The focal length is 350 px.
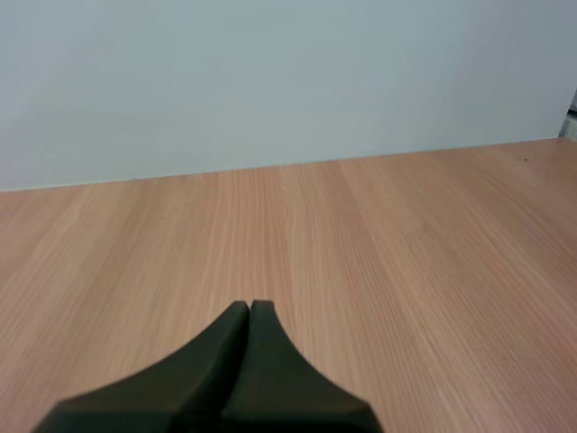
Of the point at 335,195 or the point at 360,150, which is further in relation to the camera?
the point at 360,150

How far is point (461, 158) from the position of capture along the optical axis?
1.563 ft

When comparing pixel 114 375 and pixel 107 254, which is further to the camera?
pixel 107 254

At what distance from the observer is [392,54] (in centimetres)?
41.6

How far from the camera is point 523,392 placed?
21.6 centimetres

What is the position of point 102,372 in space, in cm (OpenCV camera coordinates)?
(-13.3, 10.7, 24.3)

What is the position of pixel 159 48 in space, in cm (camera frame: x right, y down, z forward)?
(-14.7, -19.2, 38.7)

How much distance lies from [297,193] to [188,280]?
0.17 meters

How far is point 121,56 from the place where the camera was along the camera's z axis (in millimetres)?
388

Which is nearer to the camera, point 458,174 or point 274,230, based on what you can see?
point 274,230

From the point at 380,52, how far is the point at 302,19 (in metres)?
0.10

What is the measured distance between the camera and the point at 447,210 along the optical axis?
37.9cm

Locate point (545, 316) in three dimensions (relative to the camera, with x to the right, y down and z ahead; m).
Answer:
(0.192, 0.072, 0.261)

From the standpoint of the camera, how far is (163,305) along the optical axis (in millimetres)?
291

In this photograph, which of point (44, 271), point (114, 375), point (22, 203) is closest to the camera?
point (114, 375)

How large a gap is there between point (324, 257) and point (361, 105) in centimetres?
22.8

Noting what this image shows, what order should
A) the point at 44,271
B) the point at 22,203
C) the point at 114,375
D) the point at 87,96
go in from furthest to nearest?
1. the point at 22,203
2. the point at 87,96
3. the point at 44,271
4. the point at 114,375

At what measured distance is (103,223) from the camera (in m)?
0.40

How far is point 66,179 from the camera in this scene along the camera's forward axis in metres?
0.47

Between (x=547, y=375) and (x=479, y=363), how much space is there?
40mm

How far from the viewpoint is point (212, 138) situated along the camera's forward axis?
0.46 metres

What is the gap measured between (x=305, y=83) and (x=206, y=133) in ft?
0.46

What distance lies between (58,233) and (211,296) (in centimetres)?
21.8
